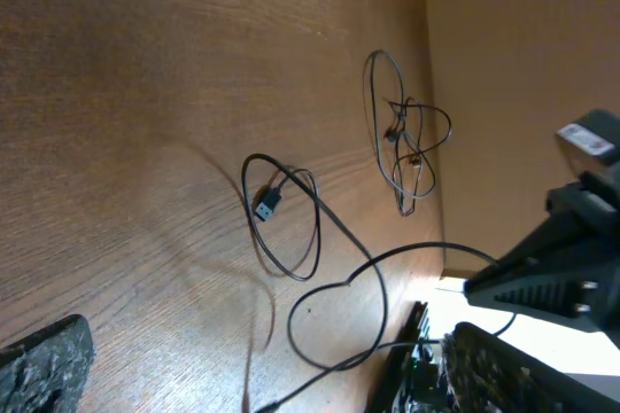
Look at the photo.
> What's the distance from the claw tips to the small plug at [270, 199]? Reply in plain English.
Right now, the small plug at [270, 199] is 22.6 cm from the gripper tips.
